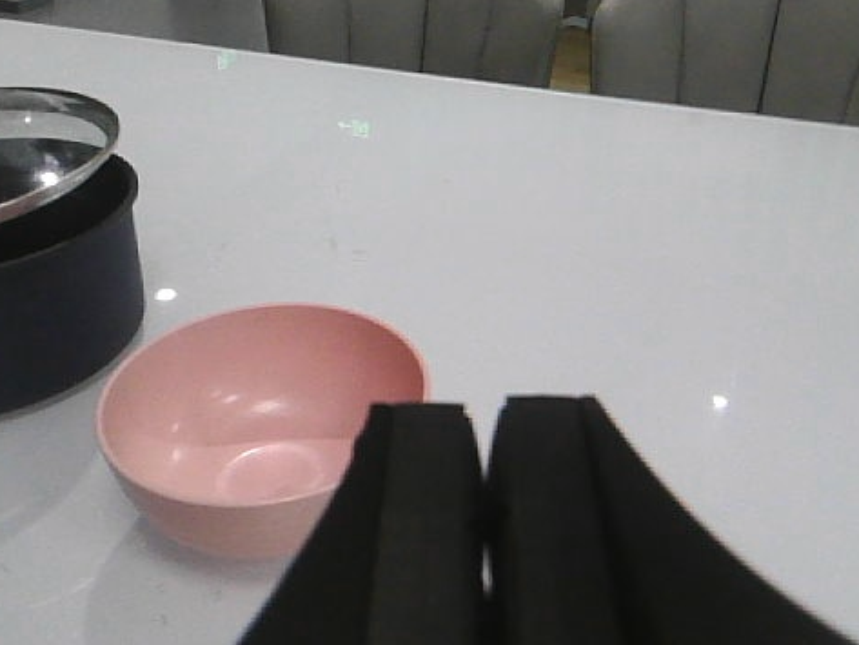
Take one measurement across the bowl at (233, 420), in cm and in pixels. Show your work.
Actual size ≈ 12.8 cm
Edges: (153, 523), (335, 308)
Apparent size = √((335 - 153)² + (523 - 308)²) = 282 px
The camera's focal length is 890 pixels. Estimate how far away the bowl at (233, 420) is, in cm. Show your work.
Depth = focal length · actual size / apparent size = 890 · 12.8 / 282 = 40.4 cm
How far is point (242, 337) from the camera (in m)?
0.422
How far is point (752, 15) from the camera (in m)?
1.246
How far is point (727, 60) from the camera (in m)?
1.262
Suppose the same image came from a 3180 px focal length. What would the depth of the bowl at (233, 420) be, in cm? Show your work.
Depth = focal length · actual size / apparent size = 3180 · 12.8 / 282 = 144.3 cm
